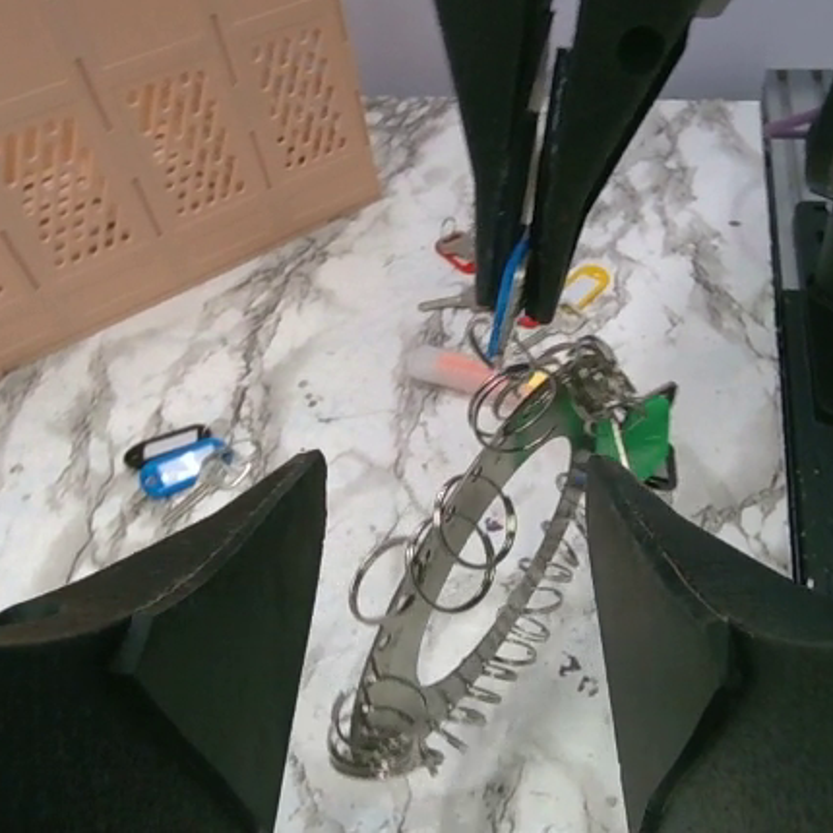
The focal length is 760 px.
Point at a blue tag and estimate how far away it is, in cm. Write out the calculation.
Location: (169, 473)
Endpoints: (142, 487), (225, 446)
Size in the image = sqrt((225 - 142)**2 + (487 - 446)**2) = 93 px
True size ~ 4.7 cm
Depth = focal length * true size / size in the image = 760 * 4.7 / 93 = 38.4 cm
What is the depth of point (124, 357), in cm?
48.5
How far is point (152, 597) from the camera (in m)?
0.081
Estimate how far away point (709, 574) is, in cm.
8.7
